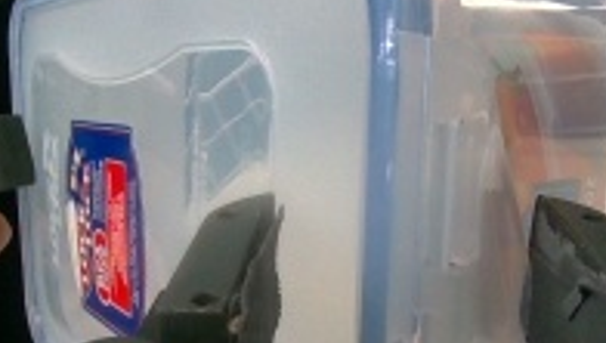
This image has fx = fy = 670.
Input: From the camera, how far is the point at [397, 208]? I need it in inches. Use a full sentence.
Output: The point at [397, 208] appears at a camera distance of 3.5 inches.
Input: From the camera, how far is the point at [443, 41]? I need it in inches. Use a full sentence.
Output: The point at [443, 41] appears at a camera distance of 3.5 inches.
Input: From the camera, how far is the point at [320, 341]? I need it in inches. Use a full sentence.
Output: The point at [320, 341] appears at a camera distance of 4.1 inches.
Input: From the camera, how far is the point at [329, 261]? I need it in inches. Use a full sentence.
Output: The point at [329, 261] appears at a camera distance of 4.0 inches.
